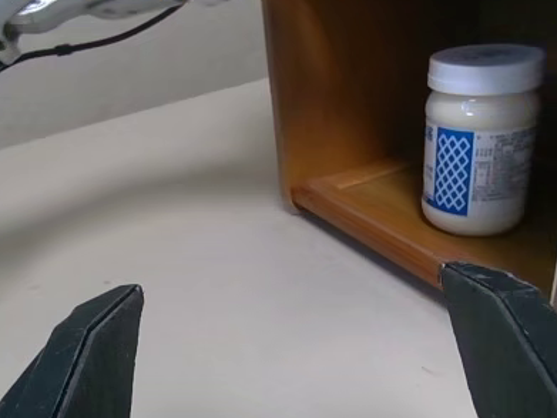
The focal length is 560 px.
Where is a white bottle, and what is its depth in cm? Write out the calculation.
Pixel: (482, 103)
Opposite edges: (474, 234), (488, 45)
Apparent span = sqrt((488 - 474)^2 + (234 - 45)^2) = 190 px
True span ≈ 9.1 cm
Distance = focal length * true span / apparent span = 560 * 9.1 / 190 = 26.8 cm
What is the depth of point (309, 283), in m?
0.30
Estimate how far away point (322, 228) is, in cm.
35.7
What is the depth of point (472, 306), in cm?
9.4
